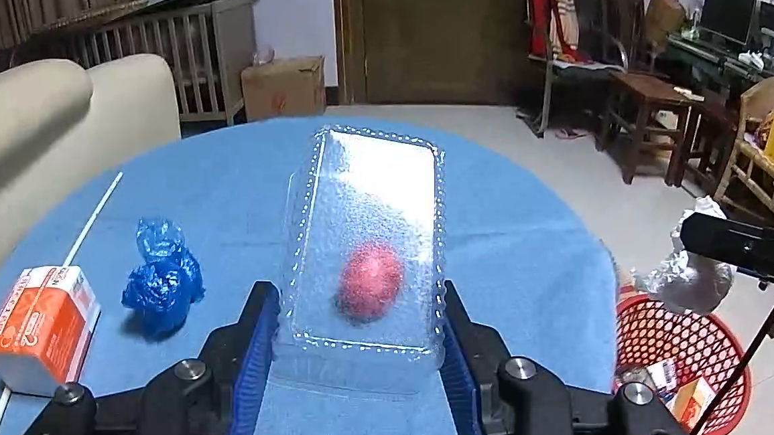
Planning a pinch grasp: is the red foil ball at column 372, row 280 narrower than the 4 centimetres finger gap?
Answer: Yes.
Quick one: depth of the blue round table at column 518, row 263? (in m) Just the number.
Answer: 0.458
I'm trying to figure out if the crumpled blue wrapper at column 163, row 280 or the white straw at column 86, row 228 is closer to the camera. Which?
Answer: crumpled blue wrapper
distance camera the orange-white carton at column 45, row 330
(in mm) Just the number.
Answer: 288
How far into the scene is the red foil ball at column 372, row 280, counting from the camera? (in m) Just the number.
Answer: 0.102
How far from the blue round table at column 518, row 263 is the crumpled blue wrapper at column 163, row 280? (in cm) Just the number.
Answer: 39.7
